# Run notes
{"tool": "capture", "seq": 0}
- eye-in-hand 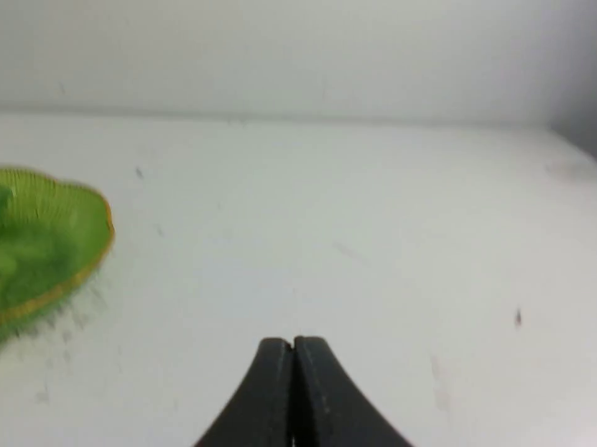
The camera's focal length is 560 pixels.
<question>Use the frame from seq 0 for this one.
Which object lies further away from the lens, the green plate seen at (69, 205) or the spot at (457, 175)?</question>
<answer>the spot at (457, 175)</answer>
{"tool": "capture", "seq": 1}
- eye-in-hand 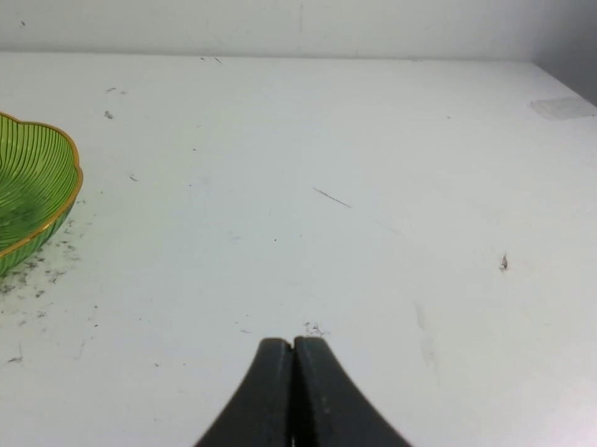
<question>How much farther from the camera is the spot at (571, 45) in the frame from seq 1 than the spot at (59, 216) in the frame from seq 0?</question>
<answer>34.8 cm</answer>
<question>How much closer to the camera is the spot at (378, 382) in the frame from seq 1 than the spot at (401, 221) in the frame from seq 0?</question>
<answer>22.7 cm</answer>
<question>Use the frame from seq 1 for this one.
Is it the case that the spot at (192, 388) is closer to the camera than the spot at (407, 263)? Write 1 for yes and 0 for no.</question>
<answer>1</answer>
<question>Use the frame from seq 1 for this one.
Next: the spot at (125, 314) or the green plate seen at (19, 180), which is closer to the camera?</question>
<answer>the spot at (125, 314)</answer>
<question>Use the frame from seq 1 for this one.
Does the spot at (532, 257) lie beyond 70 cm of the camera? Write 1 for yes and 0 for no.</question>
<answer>0</answer>
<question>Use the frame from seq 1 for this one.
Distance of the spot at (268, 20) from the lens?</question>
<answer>roughly 72.8 cm</answer>
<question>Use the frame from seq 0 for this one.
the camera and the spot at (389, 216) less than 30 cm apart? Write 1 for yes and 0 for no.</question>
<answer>0</answer>
